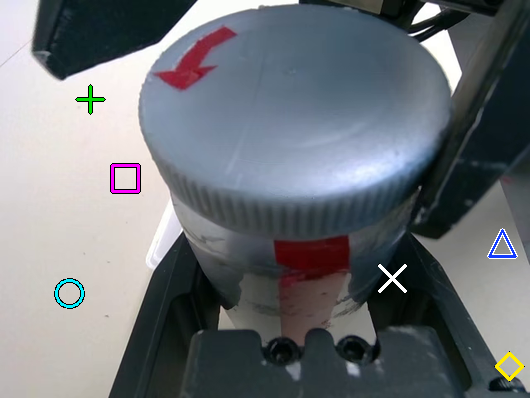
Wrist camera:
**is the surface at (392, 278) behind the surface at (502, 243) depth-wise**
no

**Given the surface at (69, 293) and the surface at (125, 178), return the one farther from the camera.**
the surface at (125, 178)

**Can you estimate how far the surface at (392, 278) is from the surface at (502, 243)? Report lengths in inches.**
9.0 in

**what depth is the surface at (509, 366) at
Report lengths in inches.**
8.1 in

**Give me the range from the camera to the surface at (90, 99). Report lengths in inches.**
15.2 in

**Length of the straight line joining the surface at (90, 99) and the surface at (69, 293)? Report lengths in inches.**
9.8 in

